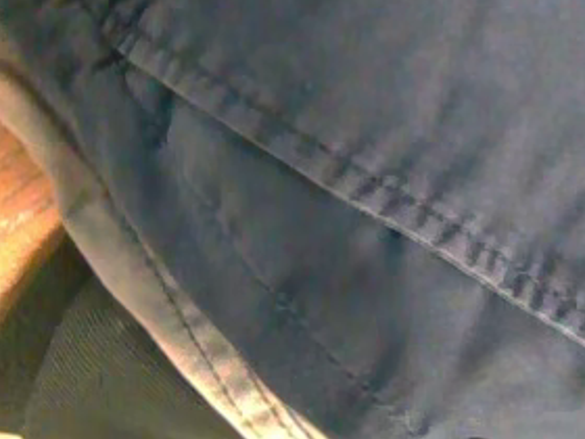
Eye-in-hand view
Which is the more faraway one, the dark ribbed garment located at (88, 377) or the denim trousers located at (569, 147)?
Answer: dark ribbed garment
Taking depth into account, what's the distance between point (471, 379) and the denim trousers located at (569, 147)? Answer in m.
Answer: 0.05
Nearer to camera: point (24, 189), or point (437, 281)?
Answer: point (437, 281)
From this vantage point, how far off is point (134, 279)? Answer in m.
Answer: 0.15
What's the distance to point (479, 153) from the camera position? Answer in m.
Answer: 0.13
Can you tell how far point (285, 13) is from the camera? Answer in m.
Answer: 0.13
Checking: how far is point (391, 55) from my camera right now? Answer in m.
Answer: 0.13
